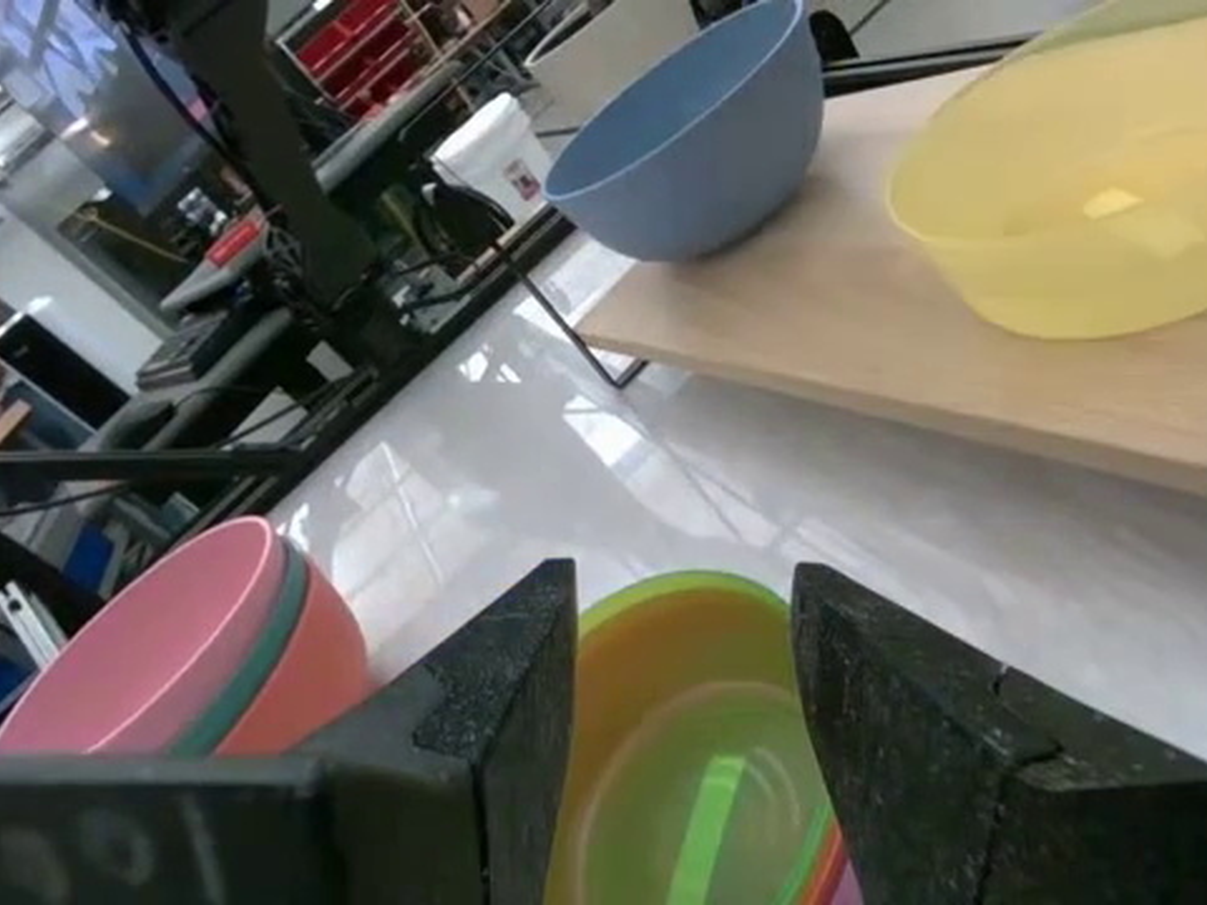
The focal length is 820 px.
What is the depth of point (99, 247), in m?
4.527
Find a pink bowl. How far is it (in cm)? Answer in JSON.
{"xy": [139, 669], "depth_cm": 40.2}
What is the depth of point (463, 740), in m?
0.062
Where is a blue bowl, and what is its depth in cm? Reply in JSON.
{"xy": [682, 164], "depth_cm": 34.4}
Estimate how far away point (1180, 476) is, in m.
0.186
